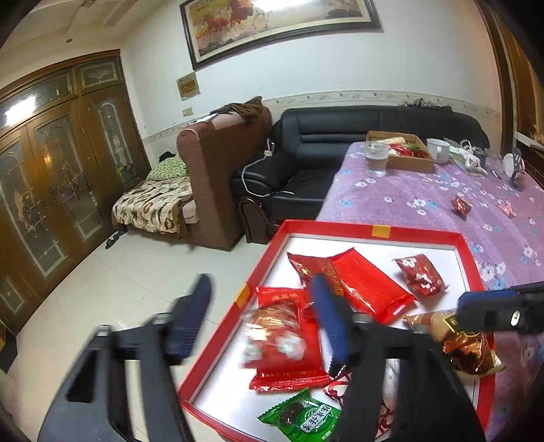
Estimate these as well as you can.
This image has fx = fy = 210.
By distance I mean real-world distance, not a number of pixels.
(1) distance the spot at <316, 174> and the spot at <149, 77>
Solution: around 254.3 centimetres
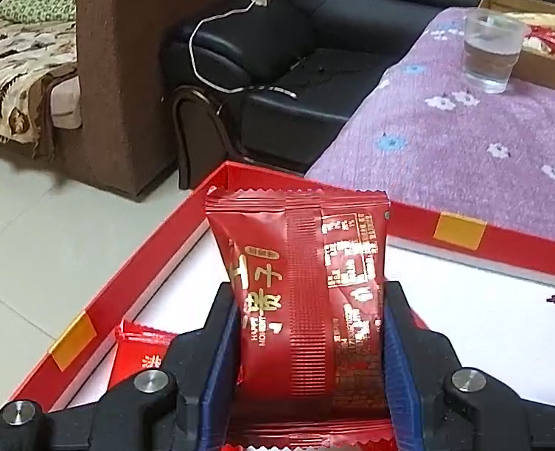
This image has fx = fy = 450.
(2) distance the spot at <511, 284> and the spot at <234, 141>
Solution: around 116.5 centimetres
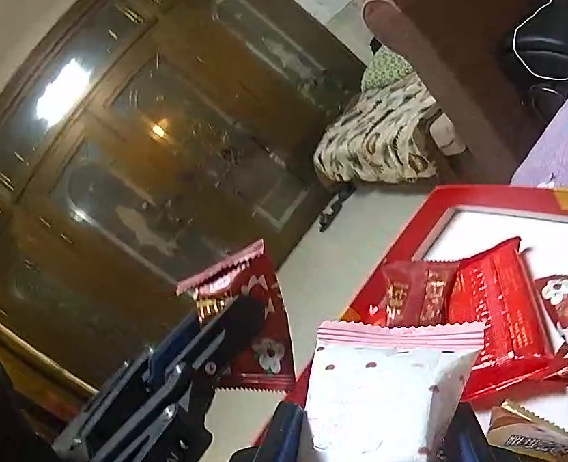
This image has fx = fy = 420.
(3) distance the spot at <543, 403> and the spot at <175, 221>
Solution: around 293.8 centimetres
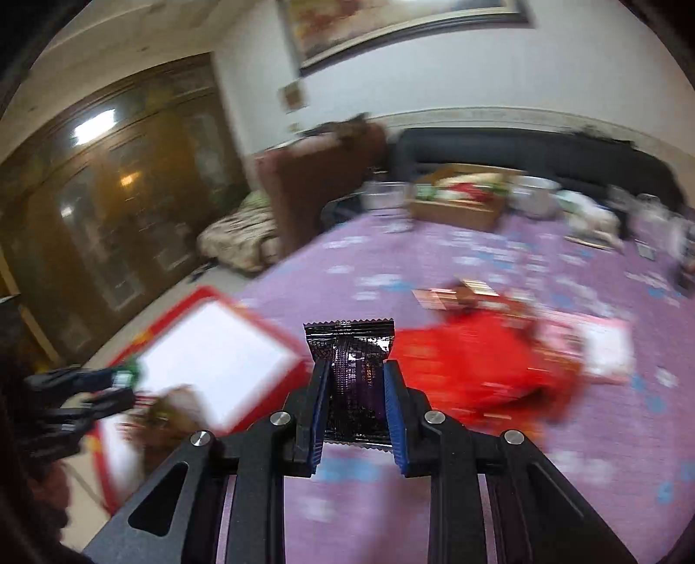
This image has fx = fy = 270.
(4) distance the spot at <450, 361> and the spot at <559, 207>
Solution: around 45.1 centimetres
